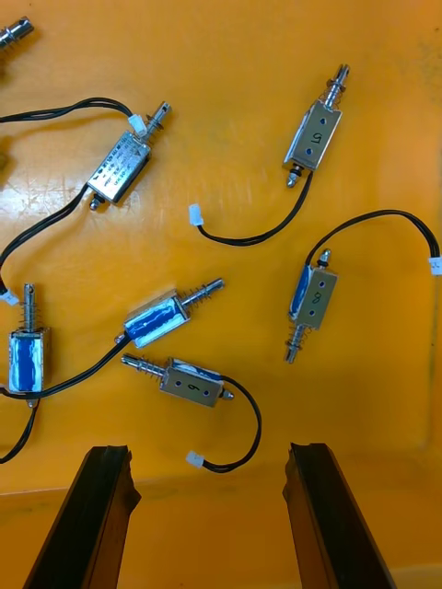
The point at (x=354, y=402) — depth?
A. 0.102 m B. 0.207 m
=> B.
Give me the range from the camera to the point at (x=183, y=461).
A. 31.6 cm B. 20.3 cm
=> B.
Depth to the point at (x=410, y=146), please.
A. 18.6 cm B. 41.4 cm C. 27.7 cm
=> A.
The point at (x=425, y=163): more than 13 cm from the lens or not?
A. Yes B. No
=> A.
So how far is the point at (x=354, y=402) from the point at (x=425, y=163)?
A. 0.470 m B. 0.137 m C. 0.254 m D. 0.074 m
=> B.
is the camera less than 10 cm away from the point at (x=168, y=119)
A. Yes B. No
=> B.
